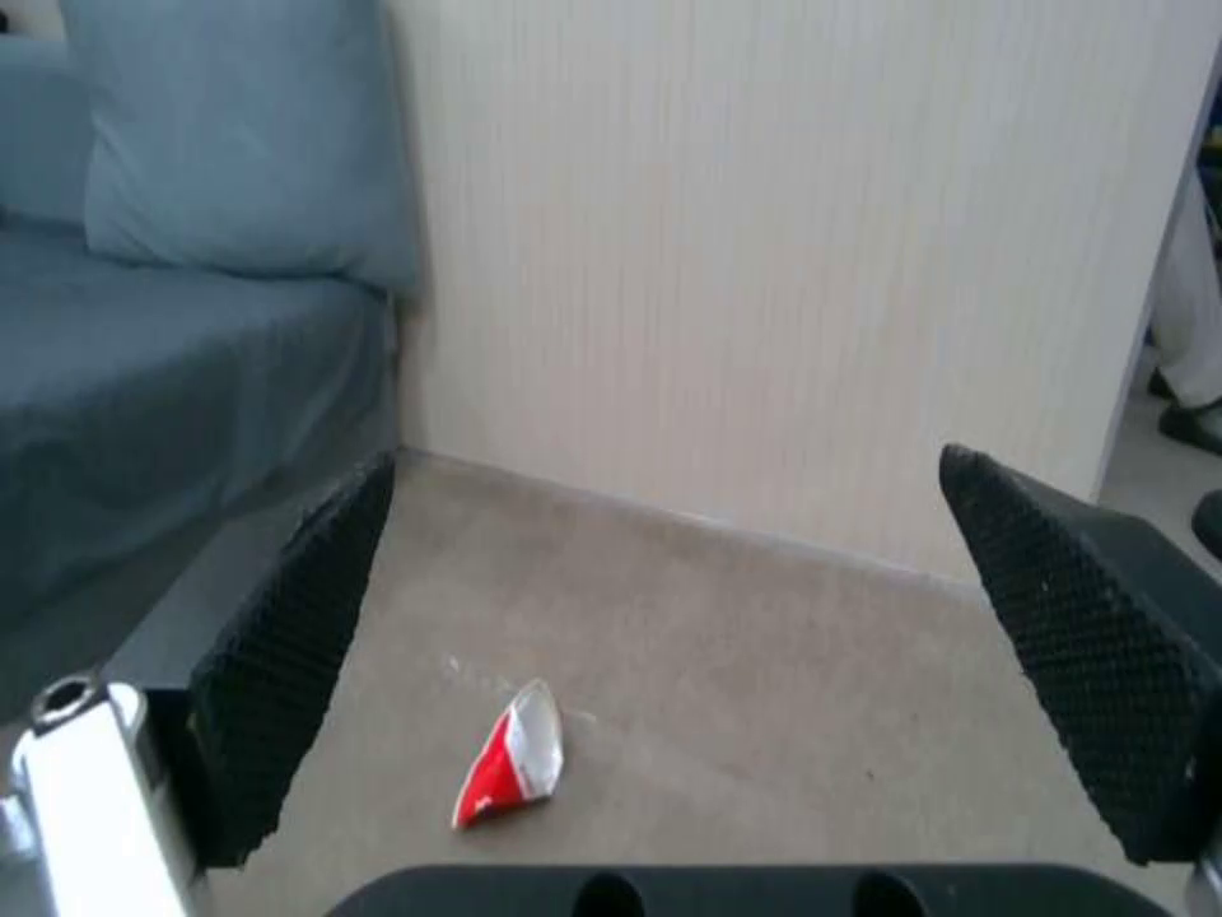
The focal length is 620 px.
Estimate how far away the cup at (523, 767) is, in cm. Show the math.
Physical size: about 8.5 cm
Opposite edges: (483, 746), (555, 785)
Apparent size = sqrt((555 - 483)^2 + (785 - 746)^2) = 82 px
Distance from the camera = focal length * physical size / apparent size = 620 * 8.5 / 82 = 64.3 cm
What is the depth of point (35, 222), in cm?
131.3
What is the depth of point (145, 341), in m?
0.804
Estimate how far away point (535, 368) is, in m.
1.171
